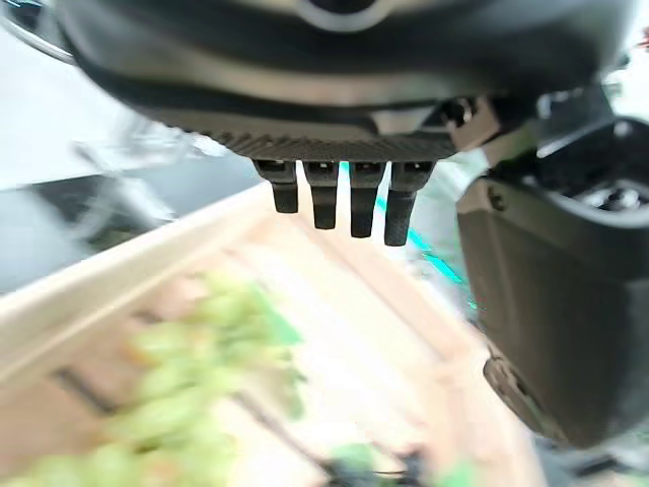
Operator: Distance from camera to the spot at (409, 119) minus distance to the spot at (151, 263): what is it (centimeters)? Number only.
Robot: -11.3
